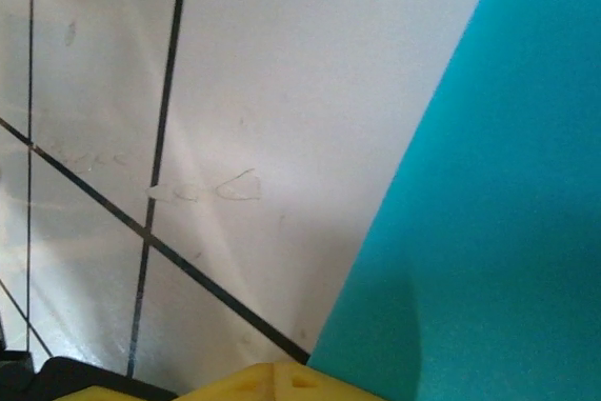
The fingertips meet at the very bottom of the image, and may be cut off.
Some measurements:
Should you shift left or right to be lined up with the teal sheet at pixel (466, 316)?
right
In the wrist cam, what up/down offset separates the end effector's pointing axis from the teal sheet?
3.1cm up
